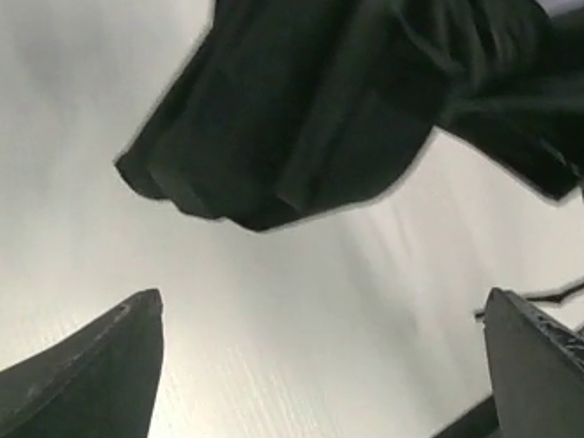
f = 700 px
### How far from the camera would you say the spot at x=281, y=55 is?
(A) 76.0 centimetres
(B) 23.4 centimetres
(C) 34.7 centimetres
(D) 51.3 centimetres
(B) 23.4 centimetres

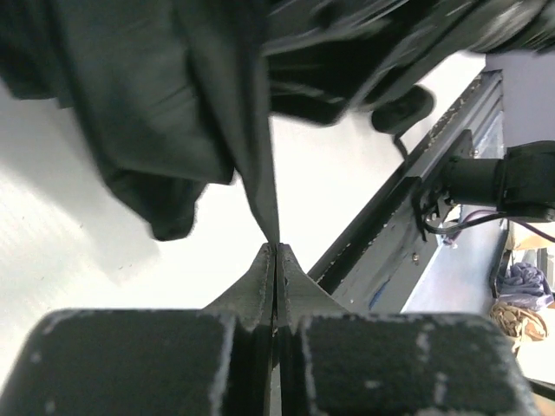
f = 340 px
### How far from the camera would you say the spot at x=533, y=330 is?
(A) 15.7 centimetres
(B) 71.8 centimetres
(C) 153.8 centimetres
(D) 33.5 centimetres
(B) 71.8 centimetres

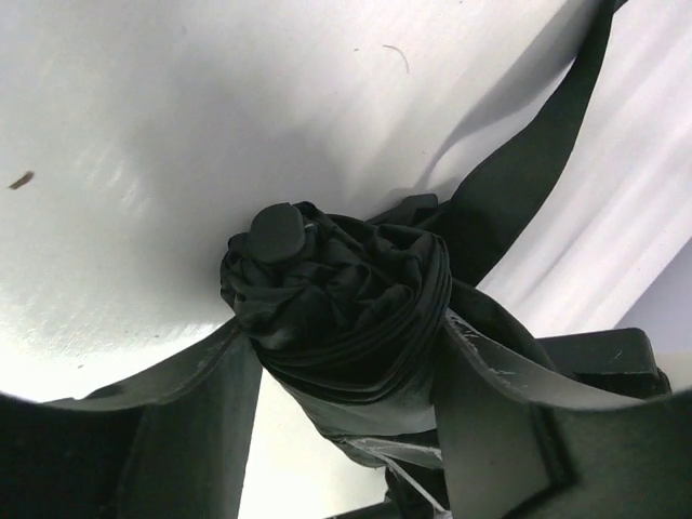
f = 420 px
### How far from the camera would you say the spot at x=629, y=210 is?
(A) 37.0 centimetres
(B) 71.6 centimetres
(A) 37.0 centimetres

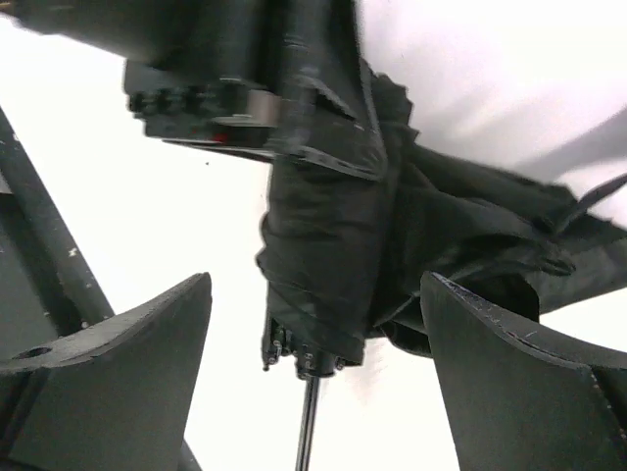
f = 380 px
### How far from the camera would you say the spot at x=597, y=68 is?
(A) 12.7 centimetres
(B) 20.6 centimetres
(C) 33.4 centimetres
(B) 20.6 centimetres

